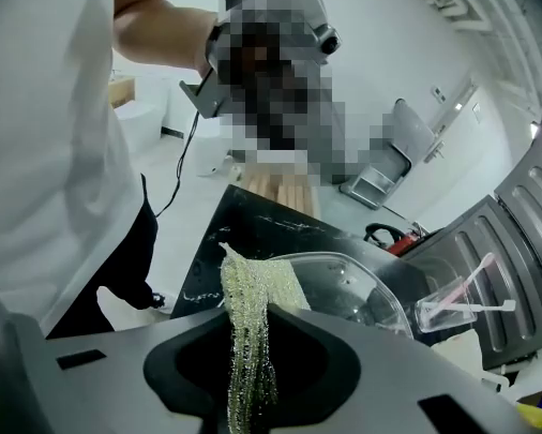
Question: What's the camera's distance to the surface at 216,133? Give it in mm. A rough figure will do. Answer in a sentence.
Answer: The camera is 1184 millimetres from the surface at 216,133.

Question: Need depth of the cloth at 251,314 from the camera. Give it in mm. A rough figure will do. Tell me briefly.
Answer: Depth: 82 millimetres.

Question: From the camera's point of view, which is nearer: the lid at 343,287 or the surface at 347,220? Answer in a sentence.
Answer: The lid at 343,287 is nearer.

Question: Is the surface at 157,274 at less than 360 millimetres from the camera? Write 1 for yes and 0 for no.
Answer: 0

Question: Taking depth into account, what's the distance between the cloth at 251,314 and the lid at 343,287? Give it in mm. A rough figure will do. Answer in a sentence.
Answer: That's roughly 141 millimetres.

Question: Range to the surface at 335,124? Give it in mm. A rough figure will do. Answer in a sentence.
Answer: The depth is 92 millimetres.

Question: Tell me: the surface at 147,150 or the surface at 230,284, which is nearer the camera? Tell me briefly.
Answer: Looks like the surface at 230,284.

